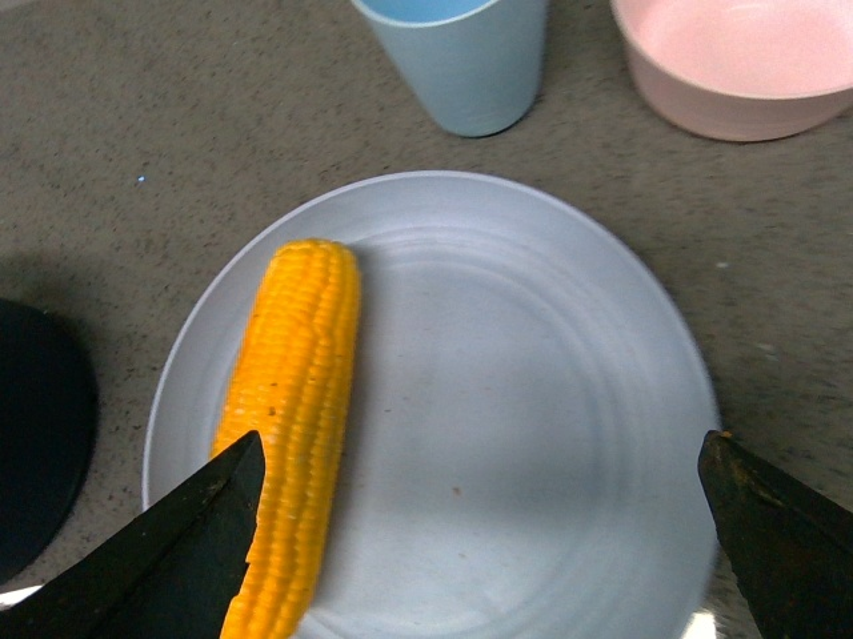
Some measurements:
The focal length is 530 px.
vertically in the picture, does the plate at pixel (520, 498) go down or up to reach the corn at pixel (288, 392)? up
Which side of the plate at pixel (520, 498) is the corn at pixel (288, 392) on in the image, left or right? left
